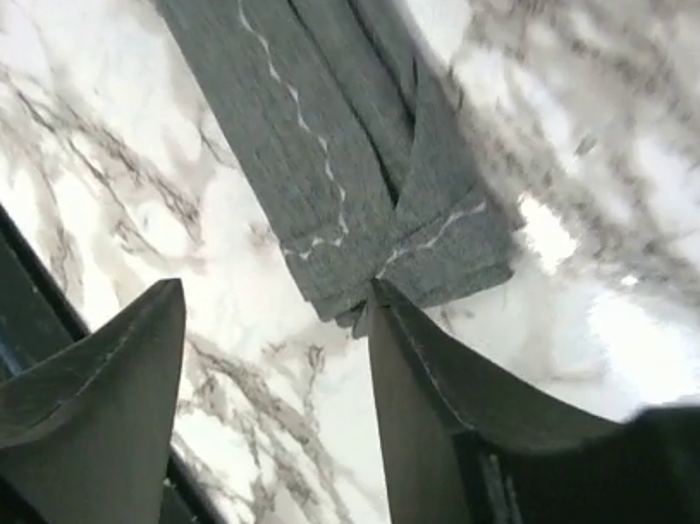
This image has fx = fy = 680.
Give me the direct distance from the spot at pixel column 695, row 375 to the spot at pixel column 238, row 392. (in centimetres) Answer: 20.4 cm
Give me the direct distance from the spot at pixel column 411, row 28 to the spot at pixel column 277, row 389. (in centimetres) Answer: 18.2 cm
Give me the direct distance from the spot at pixel column 534, row 143 to the spot at pixel column 551, row 152. (in centimetres) Answer: 0.7 cm
